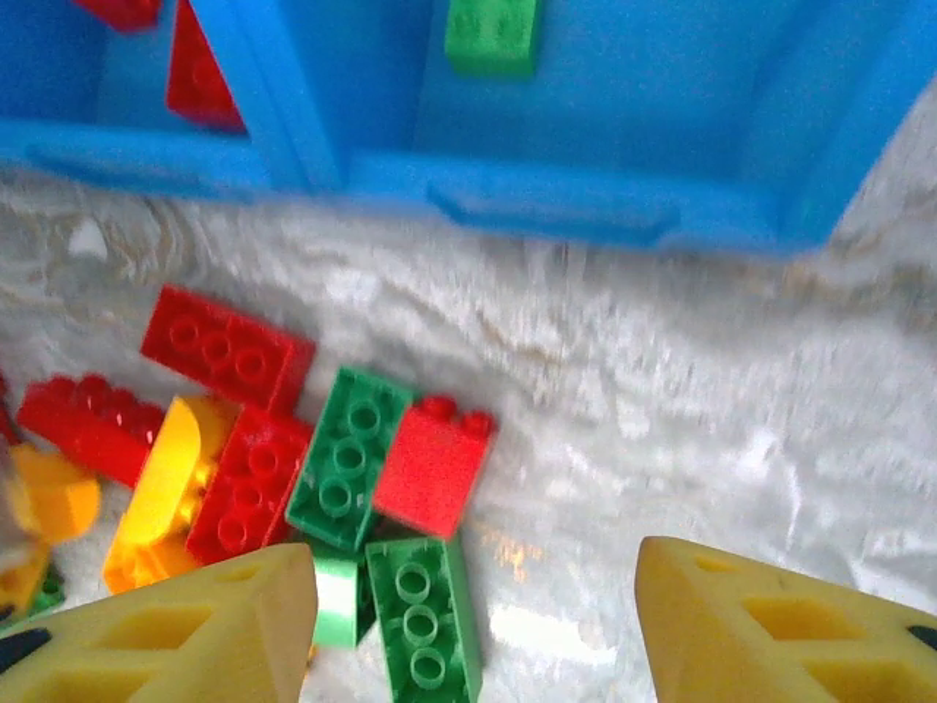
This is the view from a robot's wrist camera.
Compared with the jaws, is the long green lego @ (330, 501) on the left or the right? left
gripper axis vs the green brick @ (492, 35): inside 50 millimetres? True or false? false
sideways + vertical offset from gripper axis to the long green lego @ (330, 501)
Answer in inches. left: 2 inches, down: 3 inches
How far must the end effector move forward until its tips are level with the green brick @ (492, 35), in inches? ~6 inches
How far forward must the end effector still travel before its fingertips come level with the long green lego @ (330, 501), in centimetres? ~10 centimetres
